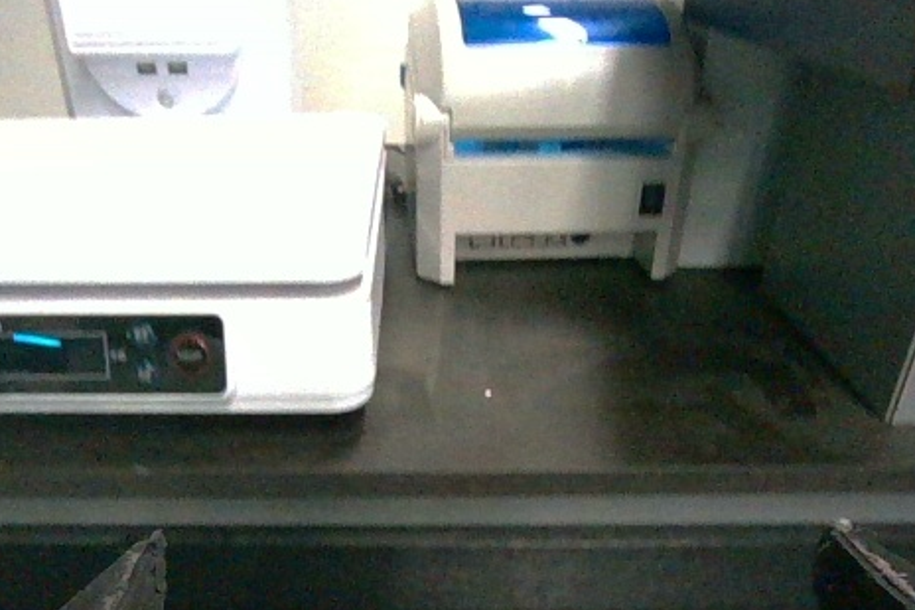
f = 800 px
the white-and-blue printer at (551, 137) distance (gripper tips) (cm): 42
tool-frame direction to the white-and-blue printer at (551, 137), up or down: down
